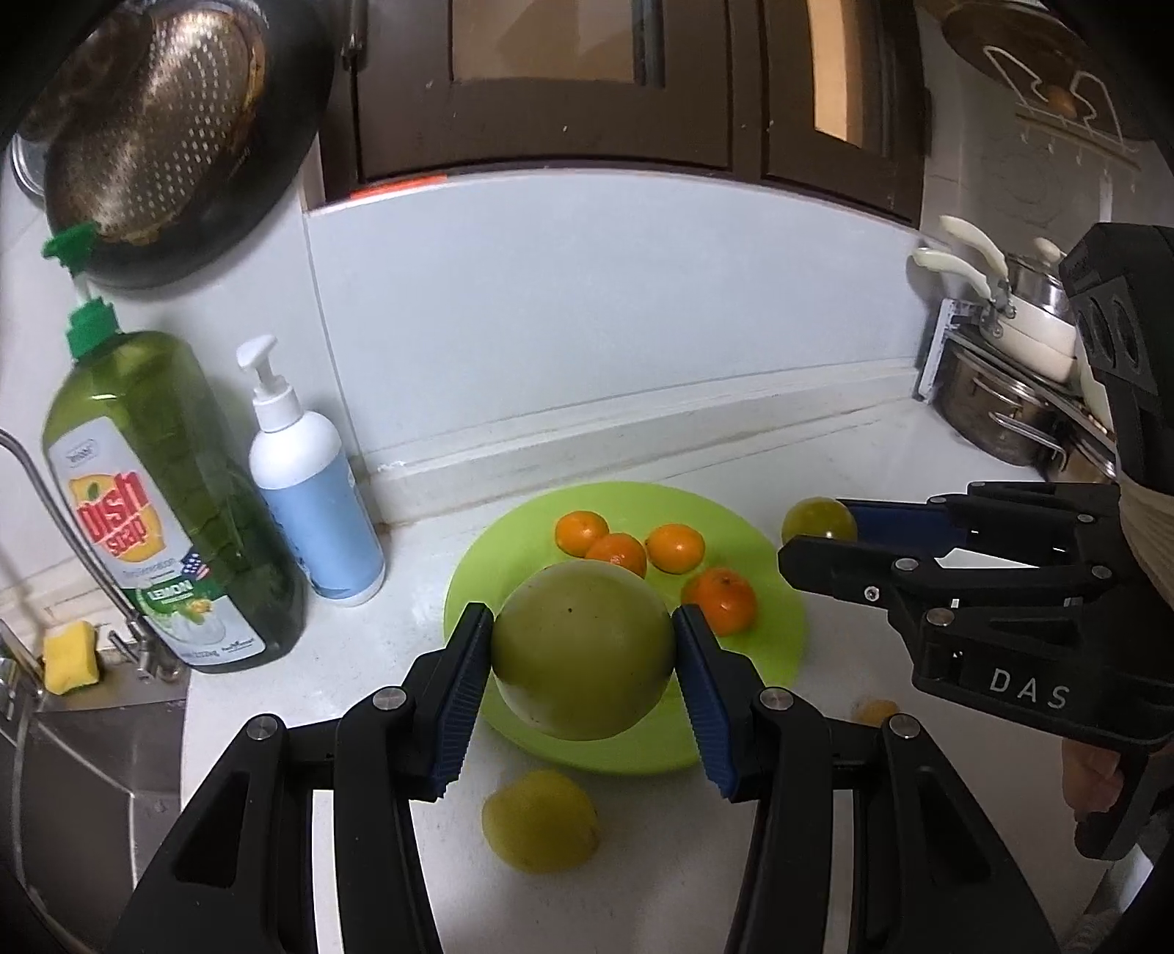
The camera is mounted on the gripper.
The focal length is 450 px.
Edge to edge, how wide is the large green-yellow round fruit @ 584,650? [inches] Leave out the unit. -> 1.8
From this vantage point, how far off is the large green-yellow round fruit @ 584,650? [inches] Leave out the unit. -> 3.7
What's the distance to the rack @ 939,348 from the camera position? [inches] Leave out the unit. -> 18.2
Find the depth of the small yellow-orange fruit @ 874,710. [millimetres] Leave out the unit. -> 190
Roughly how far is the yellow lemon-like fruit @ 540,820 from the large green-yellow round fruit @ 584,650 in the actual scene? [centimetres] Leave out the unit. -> 10.7
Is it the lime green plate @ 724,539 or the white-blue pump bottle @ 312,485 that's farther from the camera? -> lime green plate
